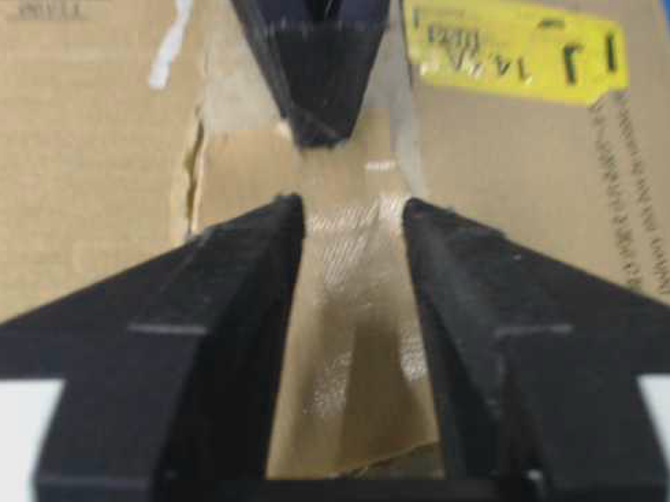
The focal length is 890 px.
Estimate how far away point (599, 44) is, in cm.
23.8
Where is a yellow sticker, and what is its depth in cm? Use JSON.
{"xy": [516, 47], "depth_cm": 23.2}
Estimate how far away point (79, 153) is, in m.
0.20
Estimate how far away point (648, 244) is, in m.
0.20
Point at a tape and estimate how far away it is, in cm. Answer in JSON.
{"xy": [349, 256], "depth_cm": 18.8}
